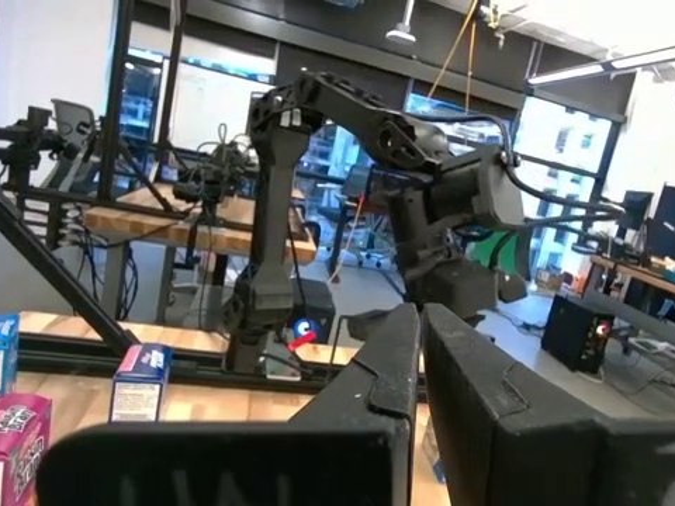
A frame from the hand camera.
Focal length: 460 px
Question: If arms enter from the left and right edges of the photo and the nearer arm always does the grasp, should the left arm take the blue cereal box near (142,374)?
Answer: yes

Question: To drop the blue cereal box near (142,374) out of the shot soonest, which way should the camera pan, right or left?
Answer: right

